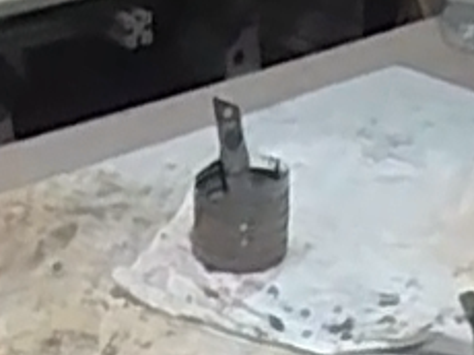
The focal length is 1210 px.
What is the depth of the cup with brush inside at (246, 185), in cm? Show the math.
Edge pixels: (229, 101), (219, 273)
Real size ≈ 11.5 cm
Size in the image = √((229 − 219)² + (273 − 101)²) = 172 px
Distance from the camera = focal length × real size ÷ size in the image = 1210 × 11.5 ÷ 172 = 80.9 cm
